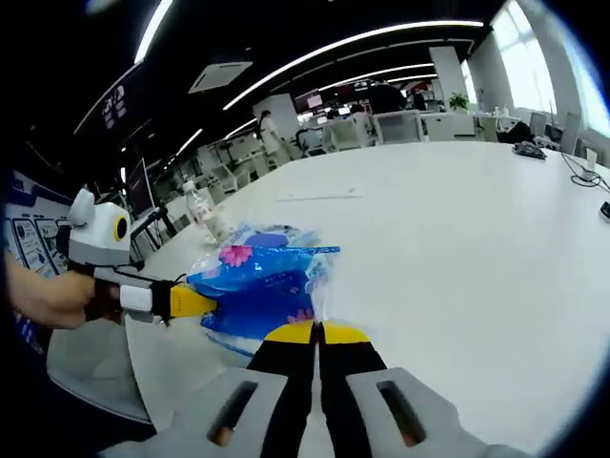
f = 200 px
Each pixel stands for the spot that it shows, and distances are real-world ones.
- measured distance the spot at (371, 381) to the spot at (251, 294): 12.7cm
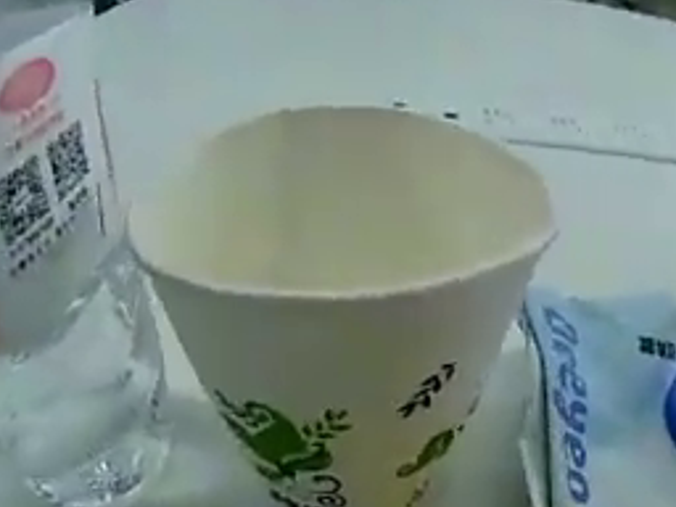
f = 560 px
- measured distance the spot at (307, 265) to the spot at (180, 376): 7.1cm
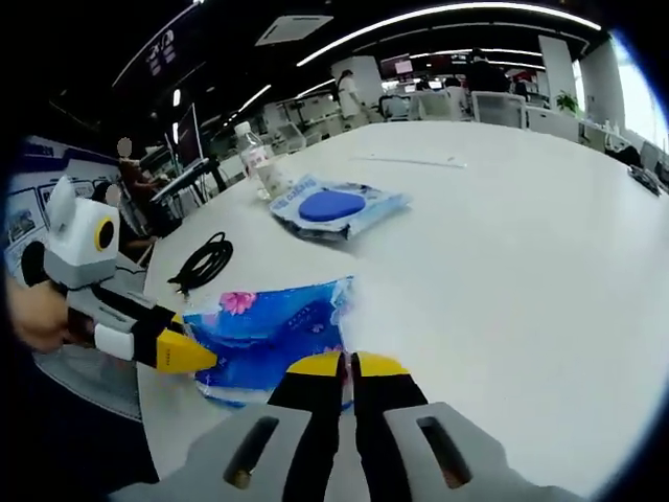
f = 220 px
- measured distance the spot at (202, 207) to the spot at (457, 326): 82.4cm
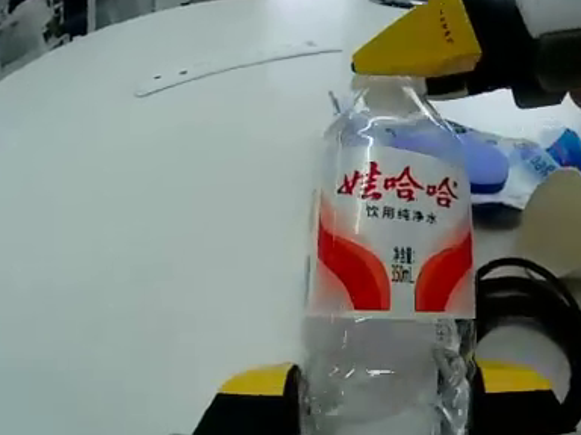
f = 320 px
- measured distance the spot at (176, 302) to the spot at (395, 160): 12.8cm
